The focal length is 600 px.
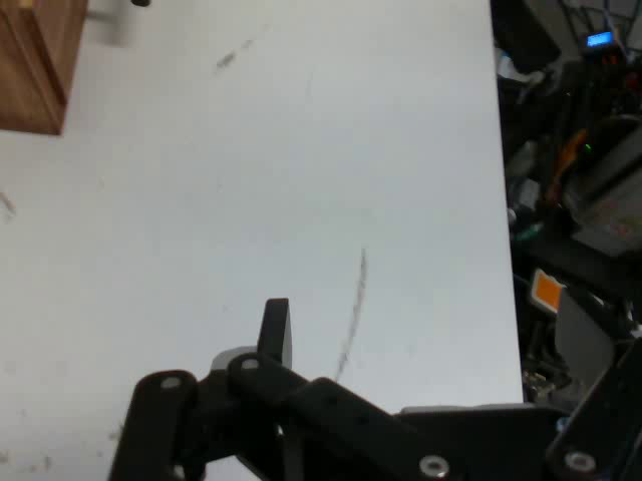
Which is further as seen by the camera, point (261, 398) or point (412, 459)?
point (261, 398)

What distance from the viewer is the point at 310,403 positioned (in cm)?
11.4

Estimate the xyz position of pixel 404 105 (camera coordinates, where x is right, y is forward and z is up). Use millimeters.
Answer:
(71, 518, 115)

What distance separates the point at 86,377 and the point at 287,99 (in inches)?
10.22

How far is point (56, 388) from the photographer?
15.02 inches

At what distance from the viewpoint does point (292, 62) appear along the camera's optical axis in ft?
1.68

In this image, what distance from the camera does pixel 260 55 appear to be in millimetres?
508

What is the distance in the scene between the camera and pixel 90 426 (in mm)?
377

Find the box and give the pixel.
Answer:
(29, 60)

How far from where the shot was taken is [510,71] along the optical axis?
1.19 meters

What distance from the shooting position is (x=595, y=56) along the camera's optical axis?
0.89m

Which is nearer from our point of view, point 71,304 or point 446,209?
point 71,304

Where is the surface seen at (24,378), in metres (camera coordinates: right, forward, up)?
(-0.184, 0.380, -0.086)

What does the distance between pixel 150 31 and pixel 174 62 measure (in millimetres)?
34

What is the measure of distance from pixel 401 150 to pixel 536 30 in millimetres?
863

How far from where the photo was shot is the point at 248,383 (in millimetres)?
128

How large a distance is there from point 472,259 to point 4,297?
0.33 metres

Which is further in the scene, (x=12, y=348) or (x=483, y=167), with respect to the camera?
(x=483, y=167)
